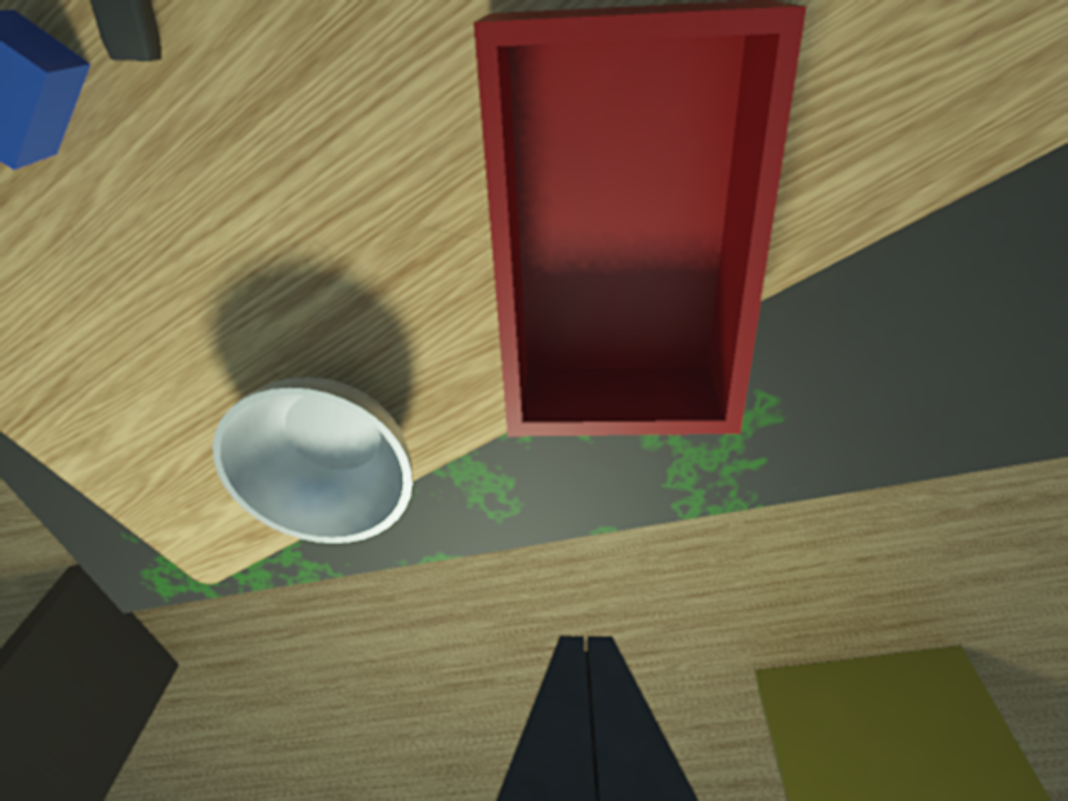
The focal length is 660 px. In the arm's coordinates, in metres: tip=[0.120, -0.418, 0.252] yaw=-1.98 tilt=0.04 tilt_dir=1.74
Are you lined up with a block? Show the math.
Block: pixel (34, 90)
Spot straight below the gripper: (575, 265)
Gap right in the picture ≈ -0.182 m
Gap up in the picture ≈ 0.066 m
Picture right, in the arm's axes = (cos(yaw), sin(yaw)) = (cos(-1.98), sin(-1.98)) = (-0.398, -0.917)
Picture up, in the arm's axes = (-sin(yaw), cos(yaw)) = (0.917, -0.398)
Move = gap right * picture right + gap up * picture up = -0.182 * (-0.398, -0.917) + 0.066 * (0.917, -0.398) = (0.133, 0.141) m
New position = tip + move = (0.120, -0.418) + (0.133, 0.141) = (0.253, -0.277) m
Length of the move = sqrt(0.133^2 + 0.141^2) = 0.194 m
Lined up (within 0.02 m)? 0.194 >= 0.02, so no
